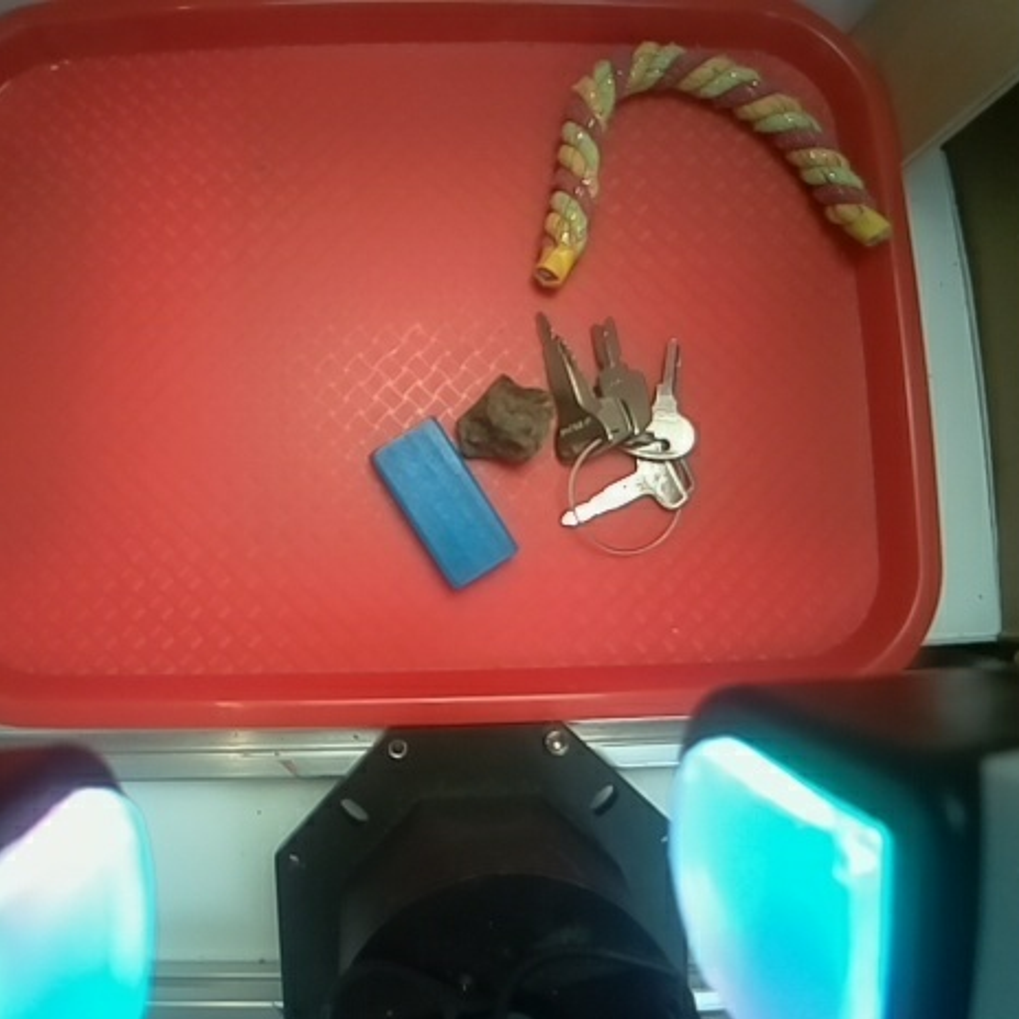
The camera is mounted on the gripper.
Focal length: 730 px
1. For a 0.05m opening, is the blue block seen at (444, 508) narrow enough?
yes
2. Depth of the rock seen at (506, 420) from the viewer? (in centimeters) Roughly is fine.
26
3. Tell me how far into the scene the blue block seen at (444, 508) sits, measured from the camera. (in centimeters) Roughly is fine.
27
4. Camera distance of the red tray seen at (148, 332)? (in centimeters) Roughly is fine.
29
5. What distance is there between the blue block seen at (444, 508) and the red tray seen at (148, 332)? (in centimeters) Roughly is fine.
14
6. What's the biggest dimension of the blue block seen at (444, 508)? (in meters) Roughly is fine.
0.06
